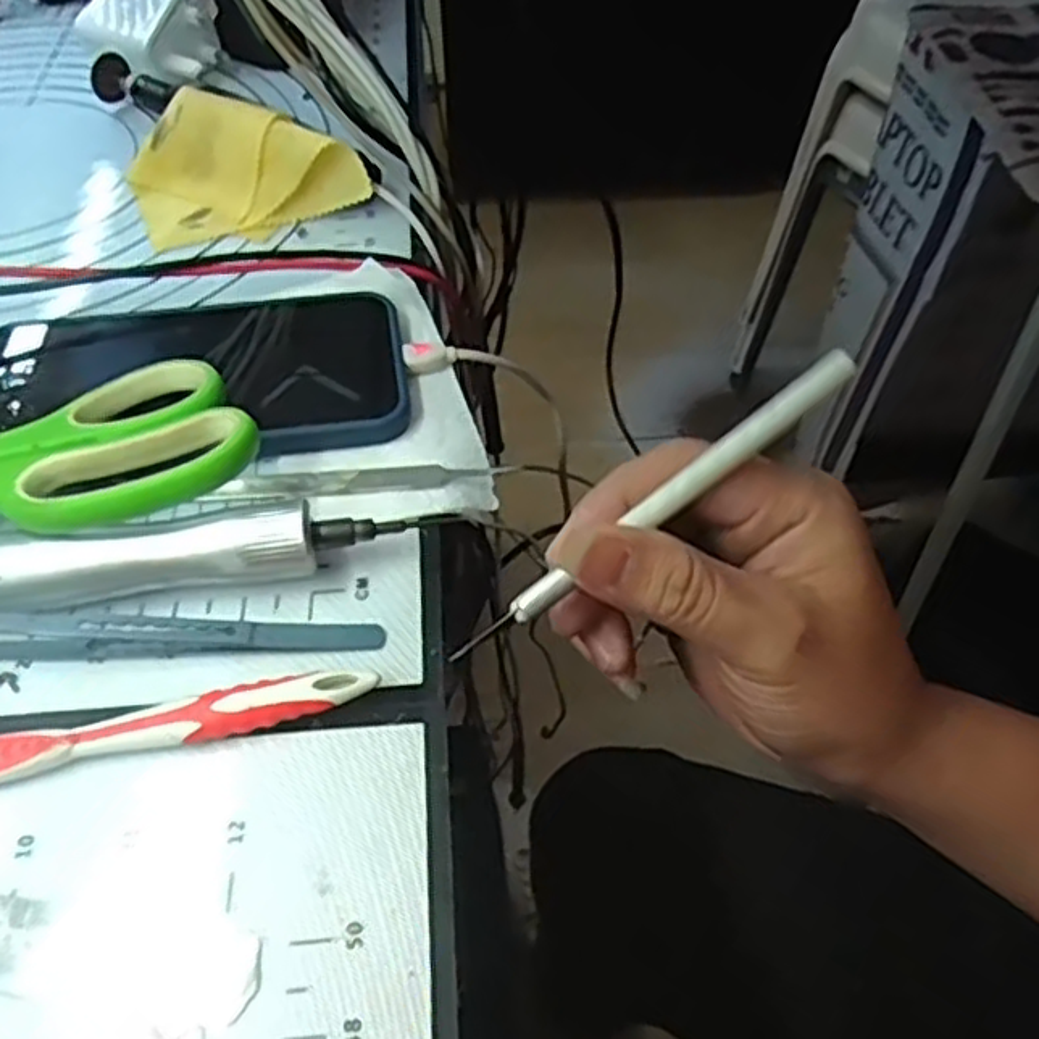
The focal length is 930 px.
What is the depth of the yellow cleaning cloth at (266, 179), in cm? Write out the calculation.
Opposite edges: (127, 182), (356, 152)
Actual span across the view ≈ 10.0 cm
Span in the image = √((356 − 127)² + (182 − 152)²) = 231 px
Depth = focal length × actual span / span in the image = 930 × 10.0 / 231 = 40.3 cm
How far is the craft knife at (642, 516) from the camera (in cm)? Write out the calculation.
Opposite edges: (460, 659), (850, 357)
Actual span across the view ≈ 13.4 cm
Span in the image = √((850 − 460)² + (659 − 357)²) = 493 px
Depth = focal length × actual span / span in the image = 930 × 13.4 / 493 = 25.3 cm
